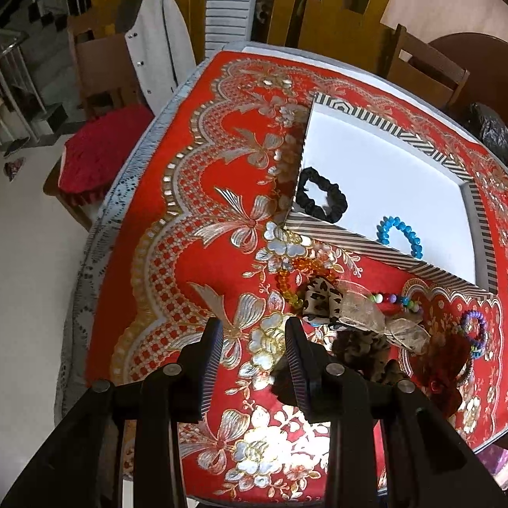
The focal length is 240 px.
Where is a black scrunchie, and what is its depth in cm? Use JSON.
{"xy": [336, 200], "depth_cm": 24.5}
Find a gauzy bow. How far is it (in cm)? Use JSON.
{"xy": [344, 307], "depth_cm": 17.1}
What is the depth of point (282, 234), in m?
0.234
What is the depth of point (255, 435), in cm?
17.0
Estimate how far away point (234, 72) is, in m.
0.336
